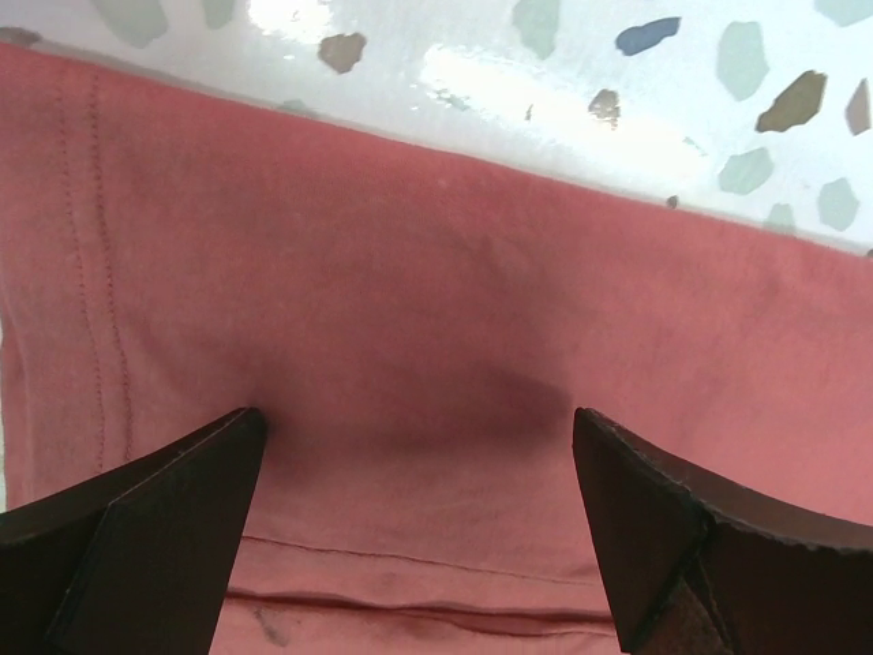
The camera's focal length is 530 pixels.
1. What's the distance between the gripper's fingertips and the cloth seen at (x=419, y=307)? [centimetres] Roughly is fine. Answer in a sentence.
Measured at the fingertips, my distance to the cloth seen at (x=419, y=307) is 3 cm.
